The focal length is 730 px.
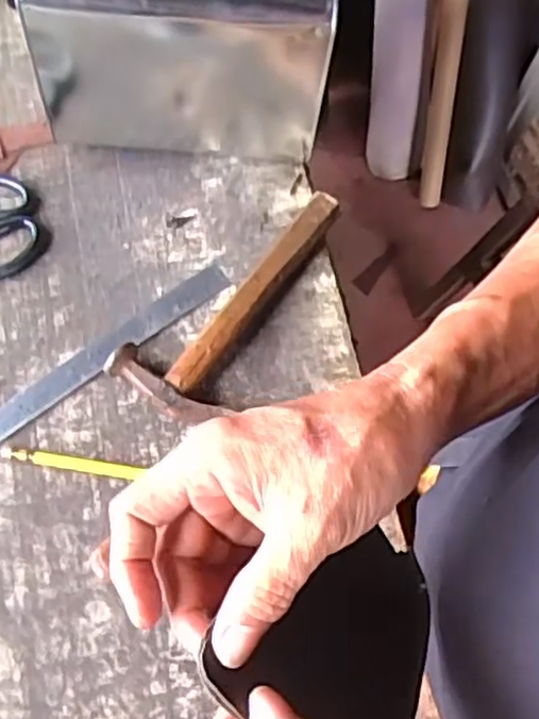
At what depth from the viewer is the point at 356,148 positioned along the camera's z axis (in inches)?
71.96

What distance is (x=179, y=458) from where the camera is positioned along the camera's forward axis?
0.270 meters

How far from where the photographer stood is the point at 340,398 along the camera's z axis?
0.278m

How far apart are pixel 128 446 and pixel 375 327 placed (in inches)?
44.36

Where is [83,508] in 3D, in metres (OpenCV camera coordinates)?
(-0.143, 0.117, 0.542)

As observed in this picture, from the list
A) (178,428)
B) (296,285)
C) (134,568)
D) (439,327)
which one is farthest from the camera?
(296,285)

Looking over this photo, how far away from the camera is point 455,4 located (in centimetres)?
161.3

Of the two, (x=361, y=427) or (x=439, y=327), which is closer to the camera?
(x=361, y=427)

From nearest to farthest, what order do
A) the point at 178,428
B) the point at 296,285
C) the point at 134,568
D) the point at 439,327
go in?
the point at 134,568, the point at 439,327, the point at 178,428, the point at 296,285

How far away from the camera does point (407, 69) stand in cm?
166.8

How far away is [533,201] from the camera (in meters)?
1.095

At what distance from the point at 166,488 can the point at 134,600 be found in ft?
0.144

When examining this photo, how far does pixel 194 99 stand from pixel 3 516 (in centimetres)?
43.7

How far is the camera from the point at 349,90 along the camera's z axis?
70.64 inches

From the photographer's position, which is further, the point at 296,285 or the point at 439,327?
the point at 296,285

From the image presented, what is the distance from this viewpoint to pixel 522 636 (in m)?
0.278

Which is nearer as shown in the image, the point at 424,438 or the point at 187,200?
the point at 424,438

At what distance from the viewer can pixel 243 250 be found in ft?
2.155

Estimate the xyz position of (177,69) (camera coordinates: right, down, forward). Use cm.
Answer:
(-8.5, -25.5, 69.4)

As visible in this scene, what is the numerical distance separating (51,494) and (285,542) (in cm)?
34.0

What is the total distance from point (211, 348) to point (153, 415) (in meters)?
0.071

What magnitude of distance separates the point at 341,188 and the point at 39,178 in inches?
47.34

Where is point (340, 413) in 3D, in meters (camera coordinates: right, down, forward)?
(0.026, 0.022, 0.272)
